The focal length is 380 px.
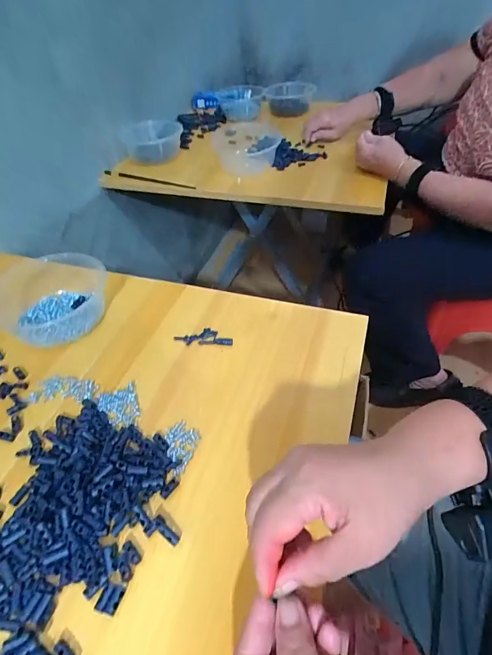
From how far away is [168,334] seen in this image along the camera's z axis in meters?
0.457

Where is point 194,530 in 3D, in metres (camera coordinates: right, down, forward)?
(-0.042, 0.166, 0.307)

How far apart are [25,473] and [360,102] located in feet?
2.766

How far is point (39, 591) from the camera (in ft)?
0.905

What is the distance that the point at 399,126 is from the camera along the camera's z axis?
820mm

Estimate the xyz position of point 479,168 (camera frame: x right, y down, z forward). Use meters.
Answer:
(0.393, -0.269, 0.632)

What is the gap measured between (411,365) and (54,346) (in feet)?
2.412

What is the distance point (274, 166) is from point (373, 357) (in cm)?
47.8

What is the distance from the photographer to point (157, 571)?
0.284 metres

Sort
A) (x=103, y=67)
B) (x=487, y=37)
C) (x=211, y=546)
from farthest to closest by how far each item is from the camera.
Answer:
1. (x=103, y=67)
2. (x=487, y=37)
3. (x=211, y=546)

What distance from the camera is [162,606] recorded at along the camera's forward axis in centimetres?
27.1

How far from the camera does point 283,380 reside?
0.402 meters

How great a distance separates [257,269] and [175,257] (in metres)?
0.268

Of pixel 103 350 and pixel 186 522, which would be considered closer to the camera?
pixel 186 522

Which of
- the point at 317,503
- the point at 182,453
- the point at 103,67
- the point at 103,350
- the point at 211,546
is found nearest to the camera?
the point at 317,503

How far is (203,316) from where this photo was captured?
1.562 feet

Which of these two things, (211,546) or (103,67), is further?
(103,67)

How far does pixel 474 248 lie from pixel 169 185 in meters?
0.592

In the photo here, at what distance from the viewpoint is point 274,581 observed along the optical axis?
219mm

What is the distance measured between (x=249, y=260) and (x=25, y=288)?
2.568 feet

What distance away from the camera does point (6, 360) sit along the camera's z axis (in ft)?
1.433

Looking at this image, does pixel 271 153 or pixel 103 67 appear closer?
pixel 271 153

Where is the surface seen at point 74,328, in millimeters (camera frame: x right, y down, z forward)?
(-208, 1, 456)
